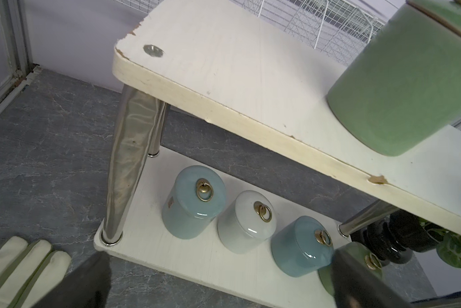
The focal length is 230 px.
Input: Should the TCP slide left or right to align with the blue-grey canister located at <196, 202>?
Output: left
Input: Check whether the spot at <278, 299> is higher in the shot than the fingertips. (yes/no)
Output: no
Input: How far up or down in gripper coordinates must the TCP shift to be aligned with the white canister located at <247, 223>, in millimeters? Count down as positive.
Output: 170
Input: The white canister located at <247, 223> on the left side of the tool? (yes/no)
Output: no
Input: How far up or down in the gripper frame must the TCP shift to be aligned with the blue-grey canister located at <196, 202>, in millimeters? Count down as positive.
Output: 128
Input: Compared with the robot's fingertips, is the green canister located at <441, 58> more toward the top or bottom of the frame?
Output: top
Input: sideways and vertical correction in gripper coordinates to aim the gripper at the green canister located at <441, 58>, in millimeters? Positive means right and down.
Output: [135, -66]
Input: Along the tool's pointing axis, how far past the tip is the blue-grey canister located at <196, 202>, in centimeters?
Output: 18
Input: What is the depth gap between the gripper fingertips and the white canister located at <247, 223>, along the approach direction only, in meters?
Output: 0.18
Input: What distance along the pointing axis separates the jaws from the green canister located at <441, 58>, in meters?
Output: 0.08
